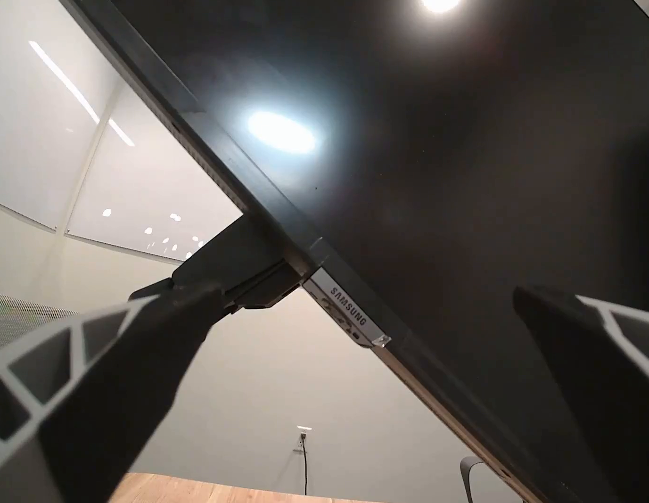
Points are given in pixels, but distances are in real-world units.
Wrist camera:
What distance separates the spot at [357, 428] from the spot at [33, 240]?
Just about 185.0 centimeters.
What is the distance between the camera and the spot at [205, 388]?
Roughly 240.5 centimeters from the viewpoint.
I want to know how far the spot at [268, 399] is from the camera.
I'd estimate 242.0 centimeters.
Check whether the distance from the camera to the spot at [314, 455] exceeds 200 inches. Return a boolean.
false
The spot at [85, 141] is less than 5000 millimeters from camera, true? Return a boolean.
true
